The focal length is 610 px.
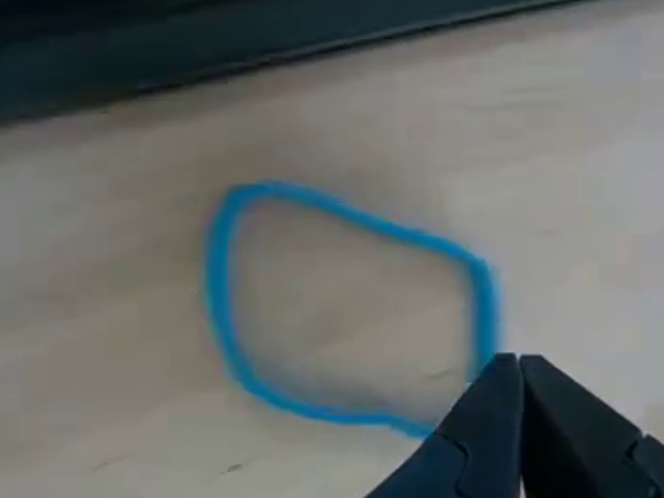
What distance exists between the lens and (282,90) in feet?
0.363

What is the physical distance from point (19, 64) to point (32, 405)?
0.054 meters

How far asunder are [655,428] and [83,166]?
13.6 cm

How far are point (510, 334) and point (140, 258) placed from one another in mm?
74

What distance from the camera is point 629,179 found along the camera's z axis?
0.128 metres

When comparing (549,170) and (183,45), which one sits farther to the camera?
(549,170)

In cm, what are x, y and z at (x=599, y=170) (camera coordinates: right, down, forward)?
(5.9, -1.8, 12.6)

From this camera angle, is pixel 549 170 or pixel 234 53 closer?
pixel 234 53

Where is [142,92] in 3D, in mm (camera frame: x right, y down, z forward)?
(-29, -25, 103)

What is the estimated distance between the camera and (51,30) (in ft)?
0.297

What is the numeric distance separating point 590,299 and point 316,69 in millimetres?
77

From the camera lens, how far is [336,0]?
102mm

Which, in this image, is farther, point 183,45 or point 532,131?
point 532,131

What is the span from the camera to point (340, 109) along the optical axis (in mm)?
113

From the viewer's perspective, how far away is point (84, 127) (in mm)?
105

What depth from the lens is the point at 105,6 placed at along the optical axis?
9.2 centimetres

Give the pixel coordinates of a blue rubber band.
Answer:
(344, 308)

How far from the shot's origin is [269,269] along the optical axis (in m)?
0.113
